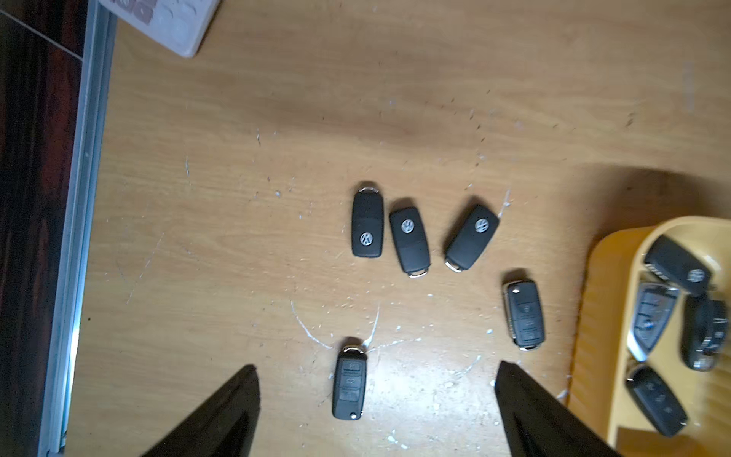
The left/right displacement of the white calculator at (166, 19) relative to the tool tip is 21.7 cm to the left.
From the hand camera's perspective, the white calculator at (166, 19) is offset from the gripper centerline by 15.2 cm up.
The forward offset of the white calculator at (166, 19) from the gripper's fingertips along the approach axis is 26.8 cm.
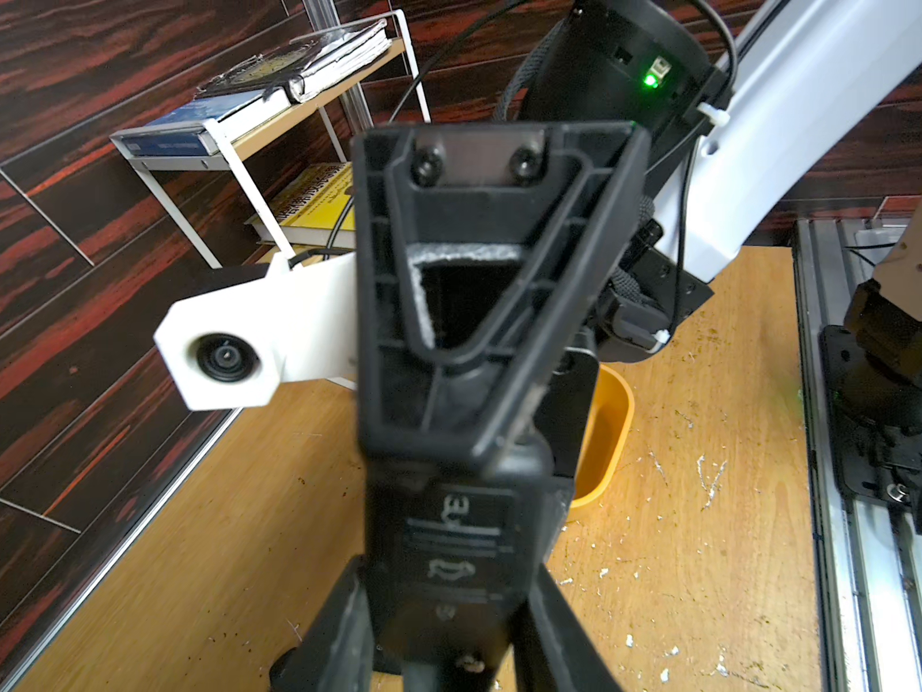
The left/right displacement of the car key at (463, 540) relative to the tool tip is 0.5 cm to the right.
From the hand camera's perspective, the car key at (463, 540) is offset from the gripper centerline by 2.8 cm up.
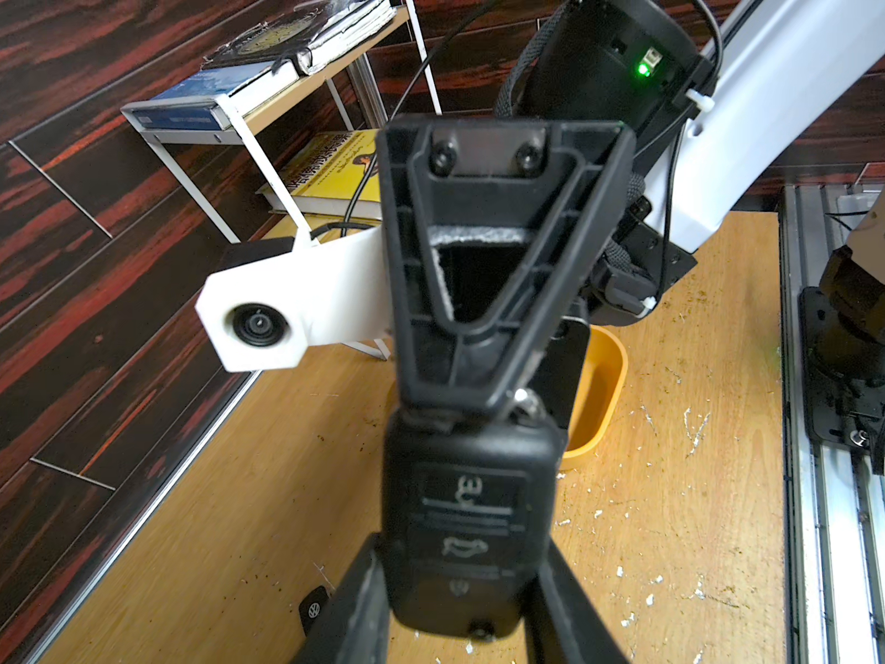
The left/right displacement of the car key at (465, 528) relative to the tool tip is 0.3 cm to the right.
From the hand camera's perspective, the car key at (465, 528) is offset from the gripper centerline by 2.3 cm up.
